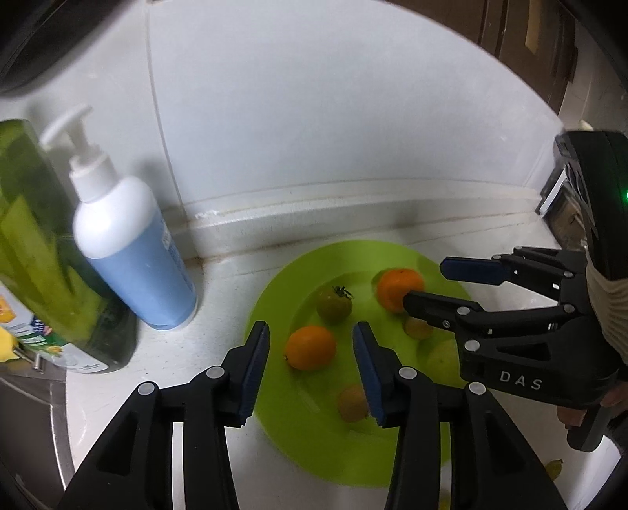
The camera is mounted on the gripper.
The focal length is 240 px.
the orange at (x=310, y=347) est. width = 0.036 meters
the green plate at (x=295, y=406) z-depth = 0.150 meters
